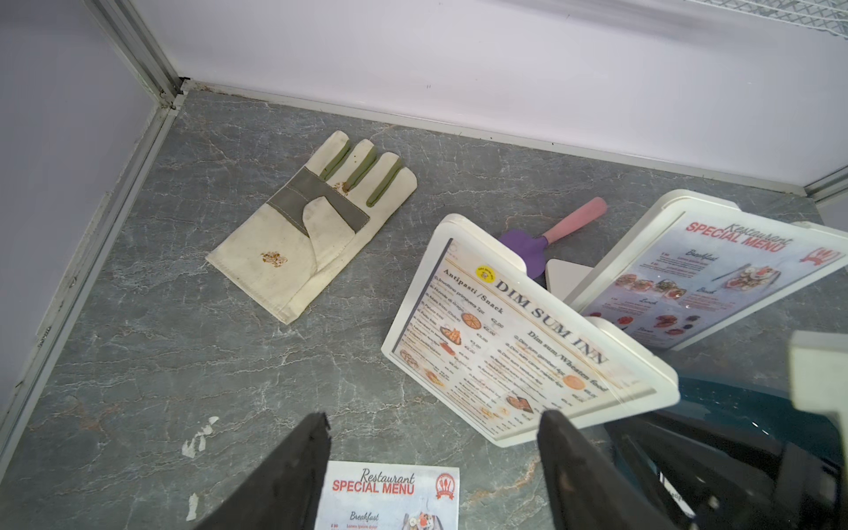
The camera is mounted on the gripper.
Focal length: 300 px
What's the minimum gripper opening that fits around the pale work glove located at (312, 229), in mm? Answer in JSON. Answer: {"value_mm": 133}
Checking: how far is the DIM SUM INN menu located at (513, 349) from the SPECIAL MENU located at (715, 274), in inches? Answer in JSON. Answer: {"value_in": 8.4}
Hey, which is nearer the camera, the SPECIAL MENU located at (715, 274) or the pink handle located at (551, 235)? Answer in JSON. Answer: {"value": "SPECIAL MENU"}
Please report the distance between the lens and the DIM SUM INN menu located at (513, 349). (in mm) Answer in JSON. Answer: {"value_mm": 211}
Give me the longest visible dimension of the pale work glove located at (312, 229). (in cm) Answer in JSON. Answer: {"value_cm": 24.4}
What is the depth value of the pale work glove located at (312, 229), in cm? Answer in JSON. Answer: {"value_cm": 38.3}
